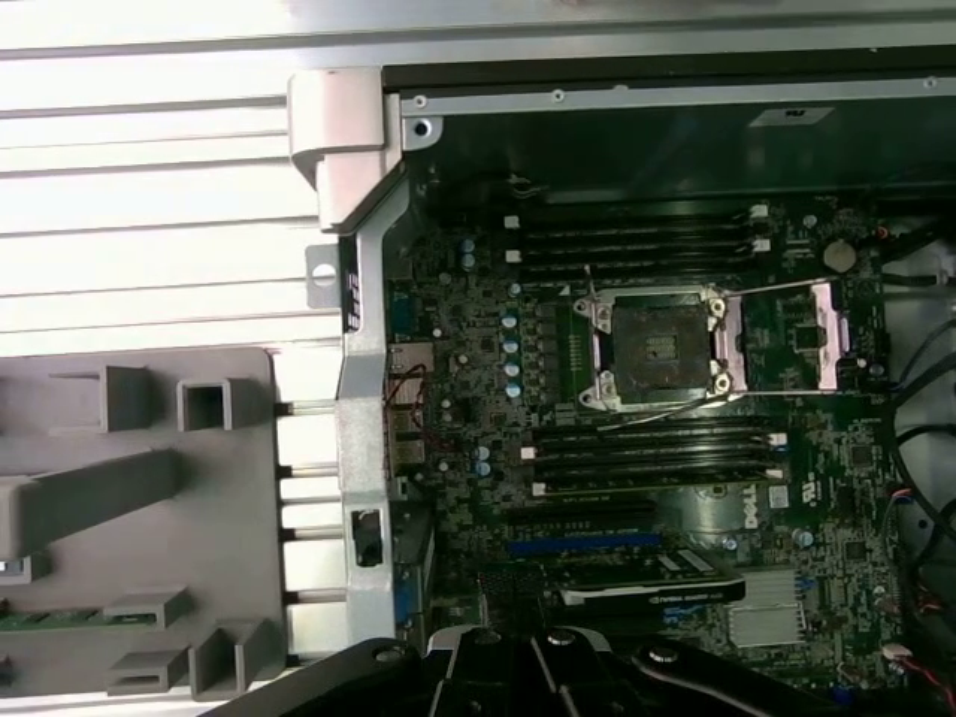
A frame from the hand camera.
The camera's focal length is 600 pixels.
Q: Is the cpu socket under 200 millimetres across?
Options: No | Yes
A: Yes
Q: If we moved the motherboard at column 635, row 395 instead of the camera, which way sideways would it need to go to be horizontally centred in the photo?
Options: left | right
A: left
Q: Right or left? Which way must the cpu socket be moved for it to appear horizontally centred in the photo?
Options: right | left
A: left
